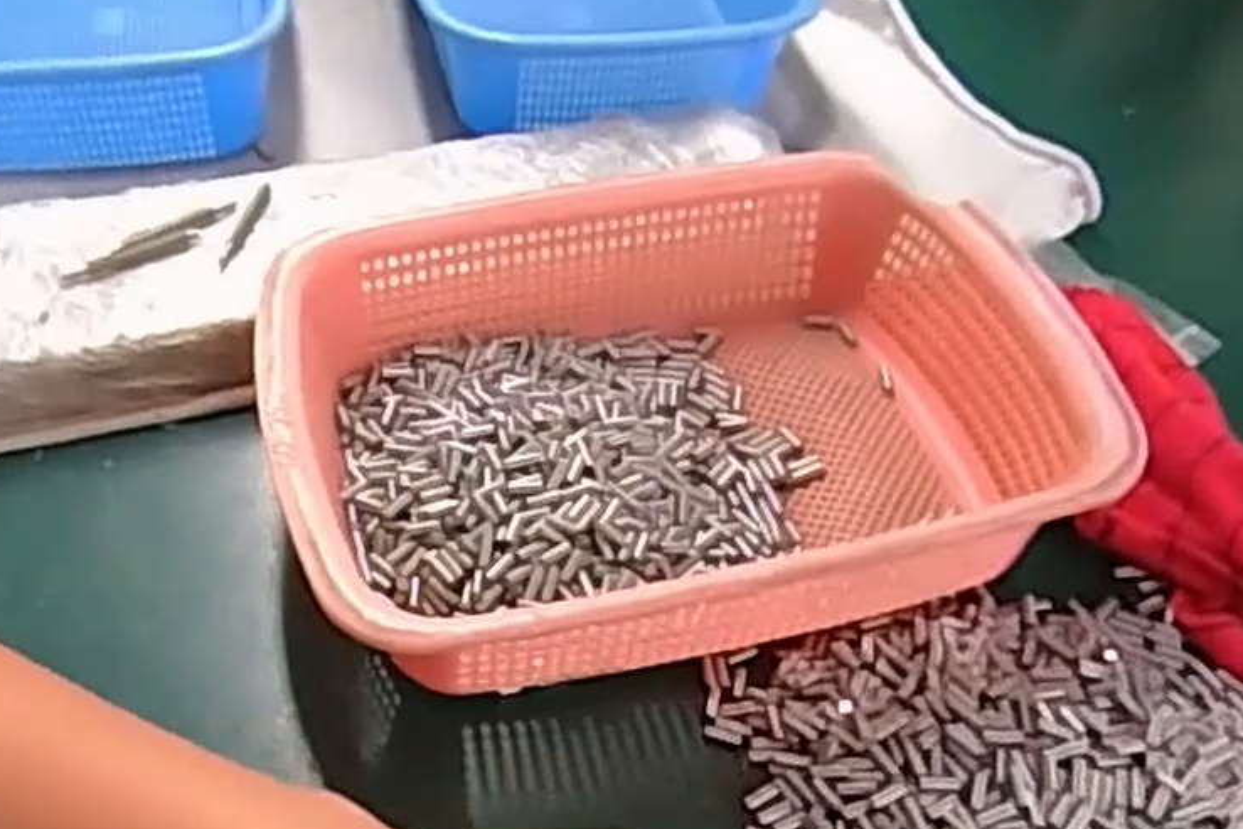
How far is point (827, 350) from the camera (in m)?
0.448
